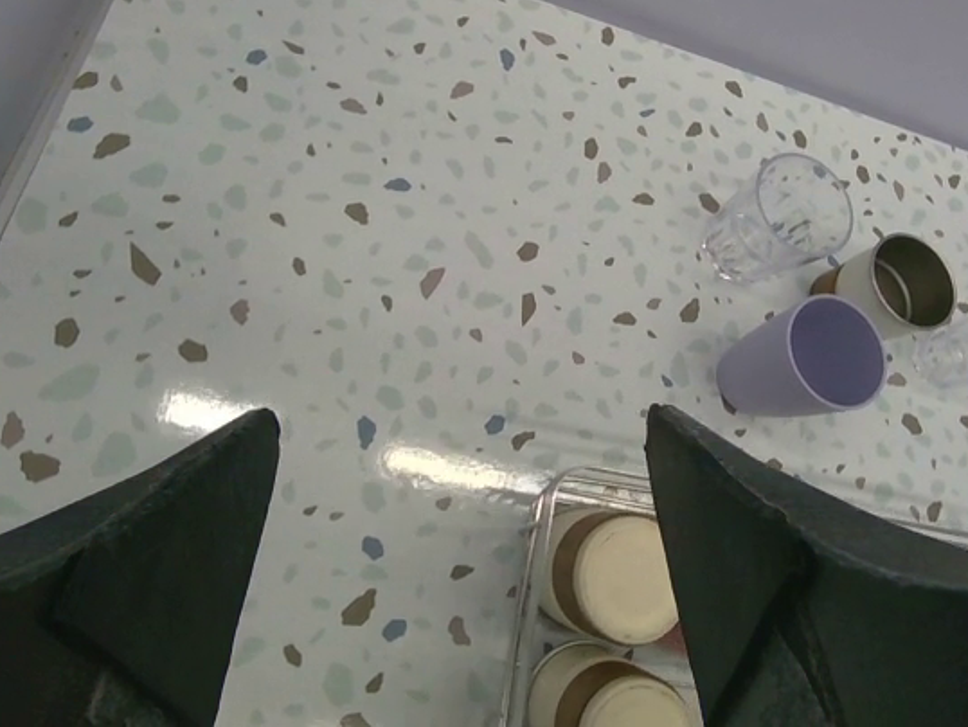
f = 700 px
Estimate the actual length of the cup near [812, 359]. No need to be exact. Don't use digits.
Answer:
one hundred twelve millimetres
I need the width of the cup near [812, 359]. No need to be exact. Don't use digits.
Answer:
seventy-one millimetres
